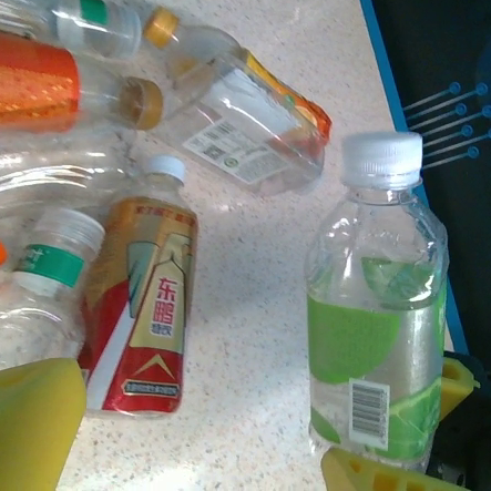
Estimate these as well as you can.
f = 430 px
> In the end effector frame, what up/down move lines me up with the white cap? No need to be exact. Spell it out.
Nineteen millimetres up
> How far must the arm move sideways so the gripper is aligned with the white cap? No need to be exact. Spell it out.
Thirty-two millimetres to the right
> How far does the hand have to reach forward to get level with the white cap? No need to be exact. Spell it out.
Ninety-two millimetres
